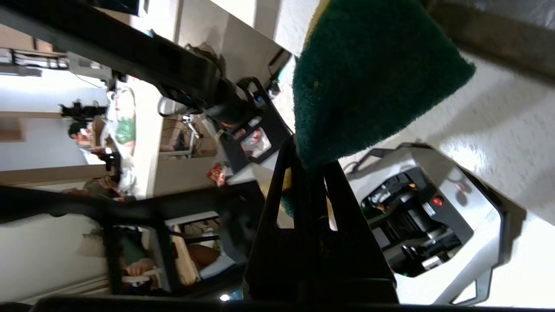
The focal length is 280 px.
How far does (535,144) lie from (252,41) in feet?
6.562

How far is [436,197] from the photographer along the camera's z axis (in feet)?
3.048

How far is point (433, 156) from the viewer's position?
3.107 ft

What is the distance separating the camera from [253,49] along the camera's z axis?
2013 mm

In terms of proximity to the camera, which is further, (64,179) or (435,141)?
(64,179)

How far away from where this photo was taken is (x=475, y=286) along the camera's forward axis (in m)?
0.914

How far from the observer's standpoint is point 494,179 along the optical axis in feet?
0.906

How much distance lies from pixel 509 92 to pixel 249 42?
78.69 inches

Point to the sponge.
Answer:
[368, 73]

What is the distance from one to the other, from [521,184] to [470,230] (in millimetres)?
734

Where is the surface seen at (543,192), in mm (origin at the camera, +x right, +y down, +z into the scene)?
(242, 31, 249)

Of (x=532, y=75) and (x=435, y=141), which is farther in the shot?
(x=435, y=141)

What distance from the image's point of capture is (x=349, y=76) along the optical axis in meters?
0.091

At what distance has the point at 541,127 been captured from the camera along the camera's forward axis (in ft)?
0.813

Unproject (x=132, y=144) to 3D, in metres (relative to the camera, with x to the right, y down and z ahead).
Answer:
(-0.792, -0.073, 1.519)

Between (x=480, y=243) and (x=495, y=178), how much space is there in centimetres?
74.8

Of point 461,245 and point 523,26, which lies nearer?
point 523,26

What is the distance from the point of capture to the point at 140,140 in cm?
143.2
